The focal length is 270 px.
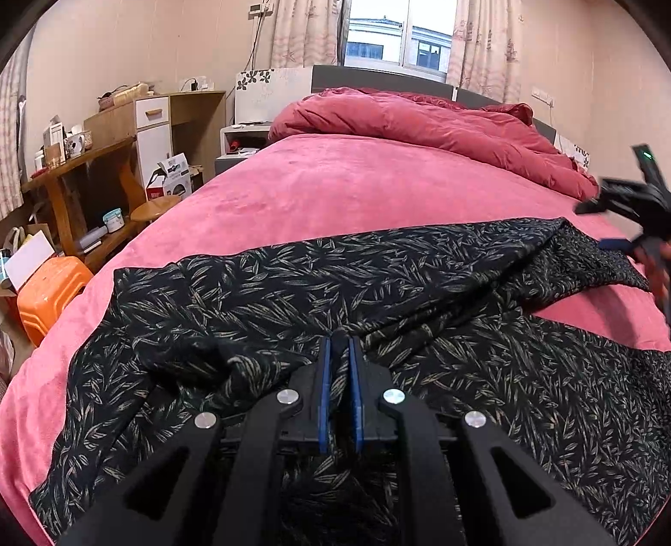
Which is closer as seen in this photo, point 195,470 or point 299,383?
point 195,470

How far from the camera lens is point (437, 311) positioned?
0.453 feet

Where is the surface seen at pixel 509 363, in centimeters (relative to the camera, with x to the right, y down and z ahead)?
(9.7, 5.0, 11.8)

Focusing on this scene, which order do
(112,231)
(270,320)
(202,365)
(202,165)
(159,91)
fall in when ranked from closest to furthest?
1. (202,365)
2. (270,320)
3. (112,231)
4. (159,91)
5. (202,165)

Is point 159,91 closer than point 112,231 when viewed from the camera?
No

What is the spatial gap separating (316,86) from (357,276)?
5.804 ft

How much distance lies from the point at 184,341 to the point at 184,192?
56.31 inches

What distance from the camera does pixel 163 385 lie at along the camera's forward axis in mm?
100

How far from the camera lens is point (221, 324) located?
127 mm

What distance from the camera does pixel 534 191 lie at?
0.664m

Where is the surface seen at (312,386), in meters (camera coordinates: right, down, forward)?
(-0.007, 0.036, 0.079)

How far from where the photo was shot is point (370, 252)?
17.9cm

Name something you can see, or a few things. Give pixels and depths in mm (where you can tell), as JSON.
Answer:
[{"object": "red duvet", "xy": [422, 122], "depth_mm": 885}, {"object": "pink bed", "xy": [336, 178], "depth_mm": 402}, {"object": "round wooden stool", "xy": [154, 208], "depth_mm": 900}, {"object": "cluttered wooden desk", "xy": [74, 163]}, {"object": "orange plastic stool", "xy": [48, 290]}]

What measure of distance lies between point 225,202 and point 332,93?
3.857ft

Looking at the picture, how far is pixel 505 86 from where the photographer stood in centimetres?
127.2

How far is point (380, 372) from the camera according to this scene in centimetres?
8.7

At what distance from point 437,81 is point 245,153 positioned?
1435mm

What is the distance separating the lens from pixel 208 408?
0.094 meters
